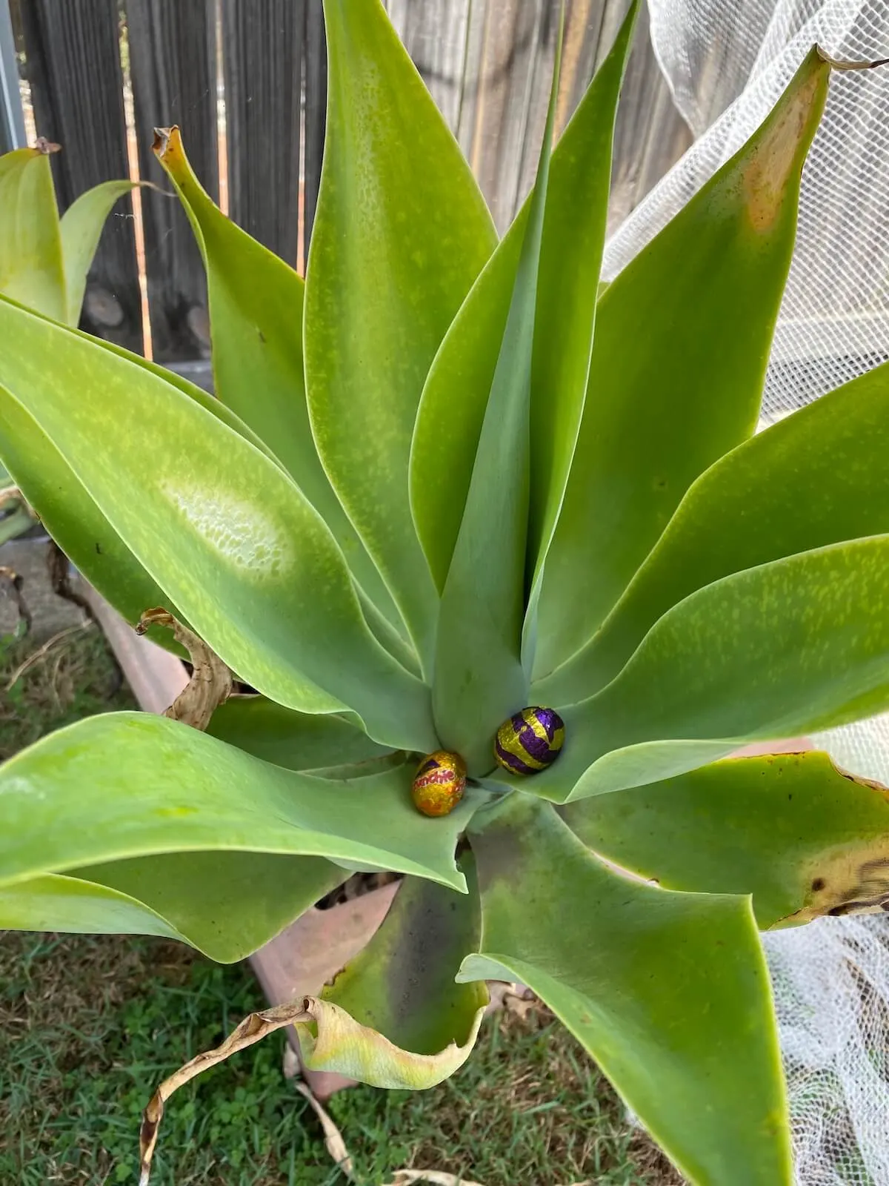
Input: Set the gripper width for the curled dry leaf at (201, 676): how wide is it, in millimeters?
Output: It measures about 40 mm.
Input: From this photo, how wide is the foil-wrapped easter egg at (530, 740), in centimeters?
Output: I'd say 3.4 cm.
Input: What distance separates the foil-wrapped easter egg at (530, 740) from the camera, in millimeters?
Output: 656 mm, roughly.
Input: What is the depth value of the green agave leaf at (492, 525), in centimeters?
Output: Looks like 60.8 cm.
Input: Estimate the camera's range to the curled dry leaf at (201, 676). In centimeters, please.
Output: 60.0 cm, roughly.
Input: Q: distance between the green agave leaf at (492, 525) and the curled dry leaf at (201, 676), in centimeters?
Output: approx 16.7 cm
